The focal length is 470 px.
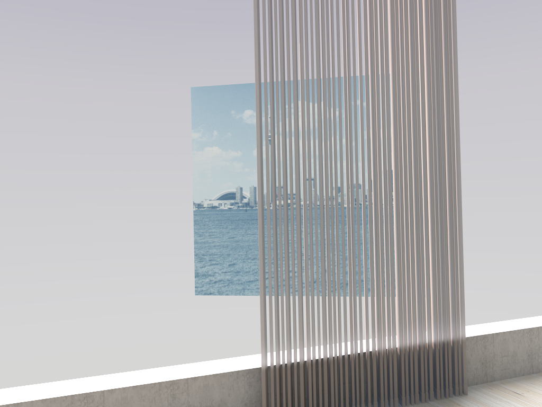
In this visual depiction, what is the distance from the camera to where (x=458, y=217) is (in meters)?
2.42

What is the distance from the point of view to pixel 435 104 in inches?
92.8

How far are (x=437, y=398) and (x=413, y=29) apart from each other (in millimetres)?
1826

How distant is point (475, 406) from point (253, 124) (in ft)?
102

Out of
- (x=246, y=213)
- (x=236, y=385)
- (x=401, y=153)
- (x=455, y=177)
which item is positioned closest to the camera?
(x=236, y=385)

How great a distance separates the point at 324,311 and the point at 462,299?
0.79 metres

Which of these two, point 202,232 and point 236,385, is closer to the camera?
point 236,385

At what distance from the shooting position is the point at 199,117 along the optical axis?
3314 centimetres

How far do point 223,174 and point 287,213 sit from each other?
3101 centimetres

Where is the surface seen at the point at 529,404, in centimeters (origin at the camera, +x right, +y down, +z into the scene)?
(124, 96, 225)

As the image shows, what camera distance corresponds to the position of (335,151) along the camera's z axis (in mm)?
2155

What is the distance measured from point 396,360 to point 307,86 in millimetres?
1355

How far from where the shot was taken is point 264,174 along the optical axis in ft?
106

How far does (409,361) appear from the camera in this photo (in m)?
2.30

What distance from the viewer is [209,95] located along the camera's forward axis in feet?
108

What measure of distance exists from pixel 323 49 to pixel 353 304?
119 cm

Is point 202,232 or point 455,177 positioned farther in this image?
point 202,232

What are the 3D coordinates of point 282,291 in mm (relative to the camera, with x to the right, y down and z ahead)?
(50, 382, 2046)

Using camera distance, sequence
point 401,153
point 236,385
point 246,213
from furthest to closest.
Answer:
point 246,213 > point 401,153 > point 236,385

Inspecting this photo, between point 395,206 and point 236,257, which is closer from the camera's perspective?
point 395,206

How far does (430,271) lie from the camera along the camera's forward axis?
7.62ft

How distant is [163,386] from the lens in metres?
1.94

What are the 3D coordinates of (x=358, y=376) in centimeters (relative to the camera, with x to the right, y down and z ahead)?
(42, 83, 226)
